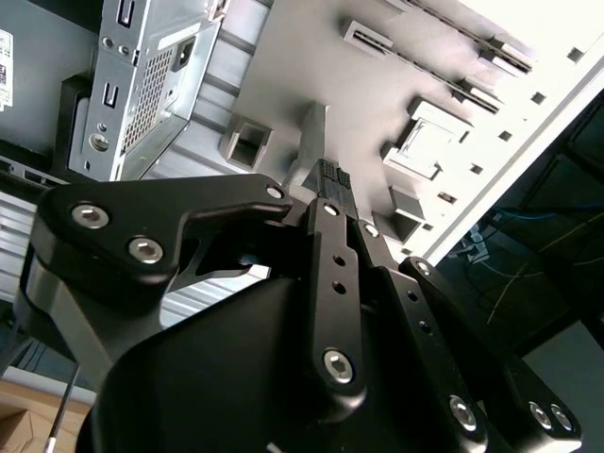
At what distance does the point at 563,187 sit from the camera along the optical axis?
126.0 cm

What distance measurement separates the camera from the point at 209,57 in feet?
1.041

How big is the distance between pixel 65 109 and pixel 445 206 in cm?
34.9

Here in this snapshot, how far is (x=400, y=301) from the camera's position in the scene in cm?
9.5

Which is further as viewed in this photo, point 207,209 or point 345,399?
point 207,209

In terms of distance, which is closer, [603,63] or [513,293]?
[603,63]

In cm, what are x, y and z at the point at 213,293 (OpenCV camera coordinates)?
(-11.4, 9.1, 48.8)

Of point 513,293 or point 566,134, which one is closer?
point 566,134

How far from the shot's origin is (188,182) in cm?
10.1

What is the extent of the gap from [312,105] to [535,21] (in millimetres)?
190

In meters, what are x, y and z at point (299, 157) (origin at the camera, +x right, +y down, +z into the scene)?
(-0.001, -0.049, 0.269)

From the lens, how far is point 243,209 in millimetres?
105

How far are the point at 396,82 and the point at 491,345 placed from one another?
27.2cm

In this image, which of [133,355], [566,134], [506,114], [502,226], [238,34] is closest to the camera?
[133,355]

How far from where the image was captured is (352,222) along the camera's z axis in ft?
0.453

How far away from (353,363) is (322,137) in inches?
8.69

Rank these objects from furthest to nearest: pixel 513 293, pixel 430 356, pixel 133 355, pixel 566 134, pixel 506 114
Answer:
pixel 513 293, pixel 566 134, pixel 506 114, pixel 430 356, pixel 133 355

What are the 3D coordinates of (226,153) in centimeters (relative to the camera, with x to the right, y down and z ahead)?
(-6.4, -6.2, 32.6)

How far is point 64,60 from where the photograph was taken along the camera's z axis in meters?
0.177

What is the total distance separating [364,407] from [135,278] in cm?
4.9

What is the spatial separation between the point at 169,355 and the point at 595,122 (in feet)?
4.787

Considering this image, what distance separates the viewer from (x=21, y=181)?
0.676 ft

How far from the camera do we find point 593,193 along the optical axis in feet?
4.158
